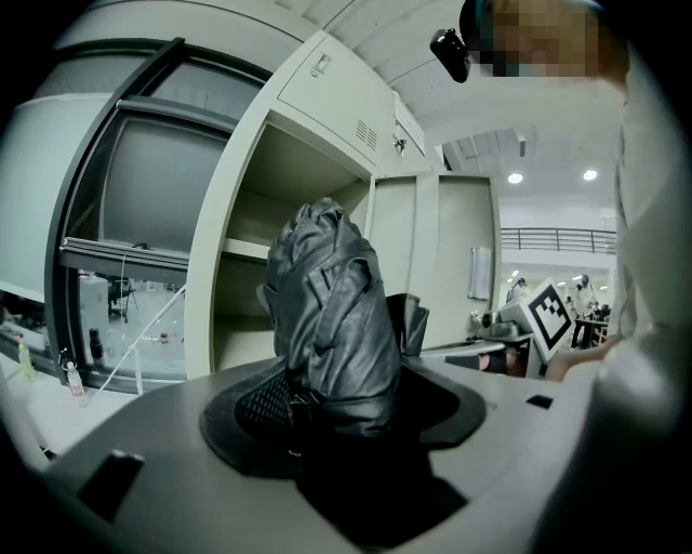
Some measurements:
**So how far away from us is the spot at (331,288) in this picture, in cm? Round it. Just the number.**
9

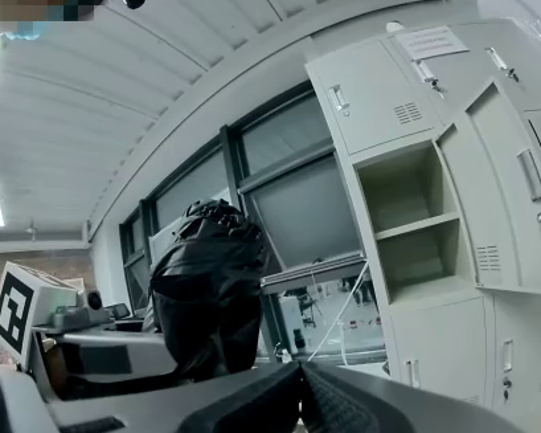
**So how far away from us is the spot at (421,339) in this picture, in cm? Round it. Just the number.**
37

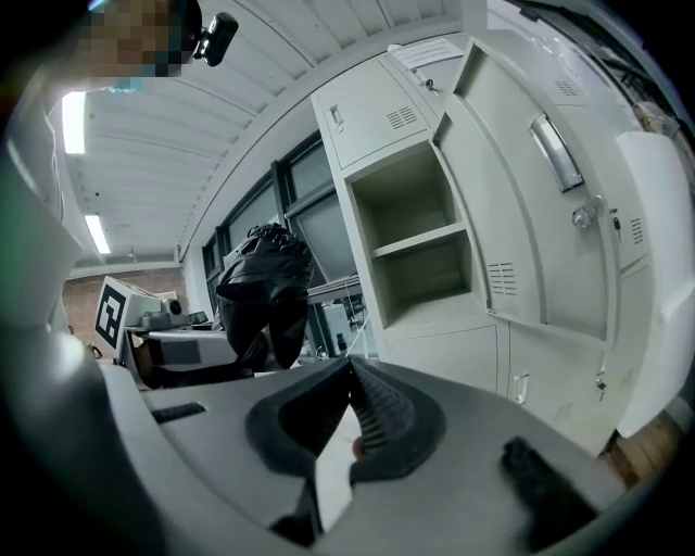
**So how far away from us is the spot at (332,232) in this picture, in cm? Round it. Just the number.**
140

